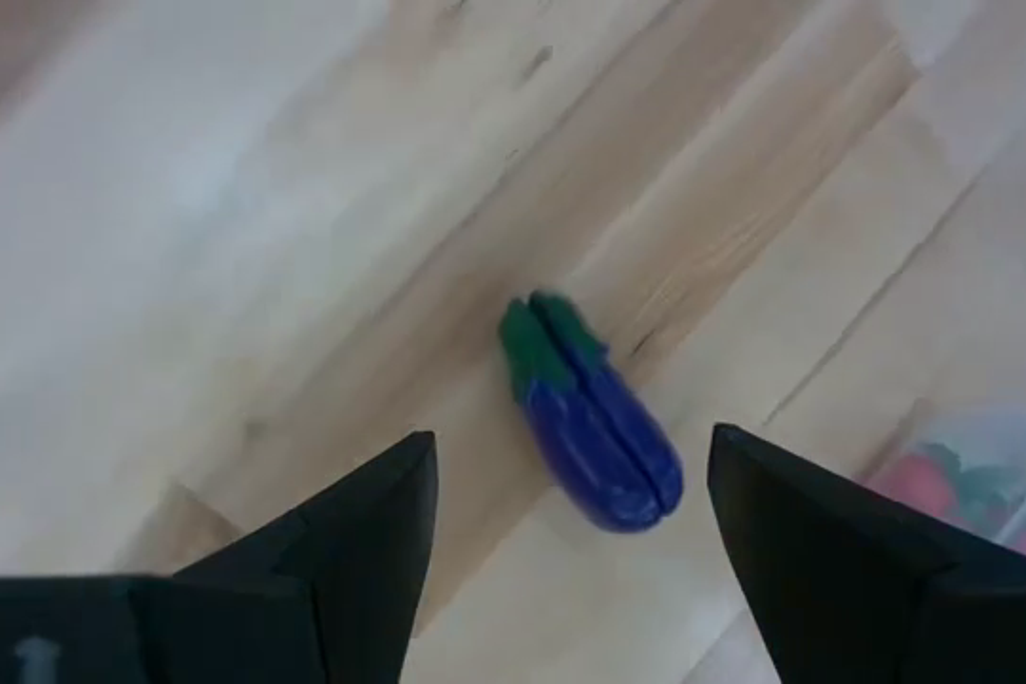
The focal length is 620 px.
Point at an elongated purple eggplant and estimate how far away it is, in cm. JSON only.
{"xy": [603, 481], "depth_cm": 16.9}
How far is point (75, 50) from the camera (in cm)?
15.1
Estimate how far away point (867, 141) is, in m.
0.21
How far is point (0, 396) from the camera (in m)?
0.16
